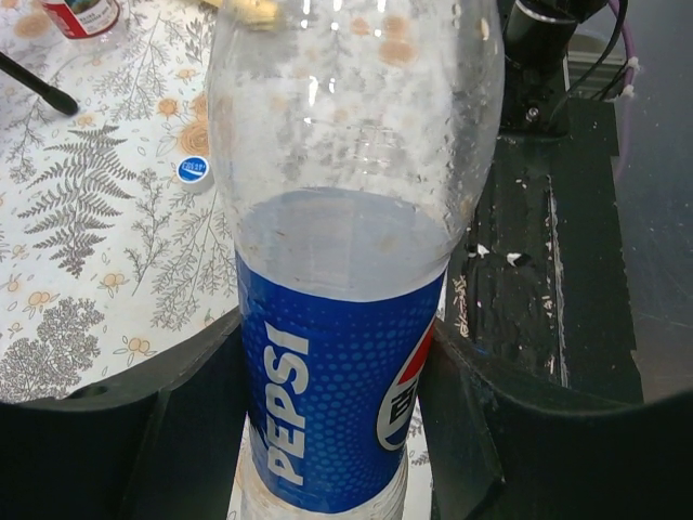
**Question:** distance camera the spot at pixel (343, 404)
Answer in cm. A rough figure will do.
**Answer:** 10 cm

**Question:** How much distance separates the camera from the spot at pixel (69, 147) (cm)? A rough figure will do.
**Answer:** 40 cm

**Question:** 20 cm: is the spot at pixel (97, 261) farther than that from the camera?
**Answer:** Yes

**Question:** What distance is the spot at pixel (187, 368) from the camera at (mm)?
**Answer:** 89 mm

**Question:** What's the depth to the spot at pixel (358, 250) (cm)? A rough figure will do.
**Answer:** 8 cm

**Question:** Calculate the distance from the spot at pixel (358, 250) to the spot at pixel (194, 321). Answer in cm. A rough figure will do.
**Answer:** 28 cm

